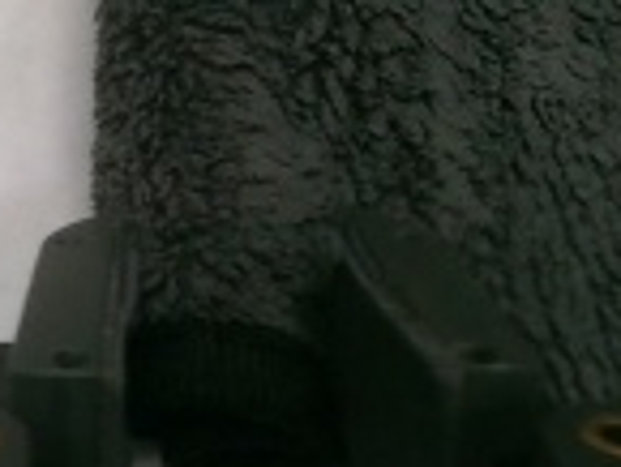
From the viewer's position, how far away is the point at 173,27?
0.105 metres

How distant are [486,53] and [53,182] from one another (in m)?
0.060

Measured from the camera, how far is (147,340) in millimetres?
90

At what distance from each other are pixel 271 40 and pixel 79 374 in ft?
0.172

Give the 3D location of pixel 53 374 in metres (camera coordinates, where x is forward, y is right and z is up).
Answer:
(0.068, -0.019, -0.011)

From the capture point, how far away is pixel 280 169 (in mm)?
100

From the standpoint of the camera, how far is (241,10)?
0.357ft

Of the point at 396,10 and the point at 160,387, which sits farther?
the point at 396,10

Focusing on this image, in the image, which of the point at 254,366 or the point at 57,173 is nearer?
the point at 254,366

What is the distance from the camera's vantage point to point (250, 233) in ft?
0.310

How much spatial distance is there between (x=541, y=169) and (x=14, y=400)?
0.226ft

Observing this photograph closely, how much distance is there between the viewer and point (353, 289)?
0.088 m

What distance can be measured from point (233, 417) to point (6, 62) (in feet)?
0.221

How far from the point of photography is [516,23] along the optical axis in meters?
0.136

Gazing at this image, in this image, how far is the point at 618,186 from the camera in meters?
0.128

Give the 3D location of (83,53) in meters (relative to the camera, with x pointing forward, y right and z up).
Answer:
(0.134, -0.033, 0.027)

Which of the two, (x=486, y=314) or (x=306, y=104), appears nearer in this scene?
(x=486, y=314)

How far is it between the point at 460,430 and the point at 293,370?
0.077 ft

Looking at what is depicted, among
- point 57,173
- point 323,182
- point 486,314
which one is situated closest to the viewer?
point 486,314

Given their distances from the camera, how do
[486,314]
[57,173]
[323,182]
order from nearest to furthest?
1. [486,314]
2. [323,182]
3. [57,173]

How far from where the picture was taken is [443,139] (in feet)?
0.355

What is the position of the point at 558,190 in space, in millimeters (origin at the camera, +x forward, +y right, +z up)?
(113, 27, 5)

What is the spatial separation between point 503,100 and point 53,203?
0.058 meters
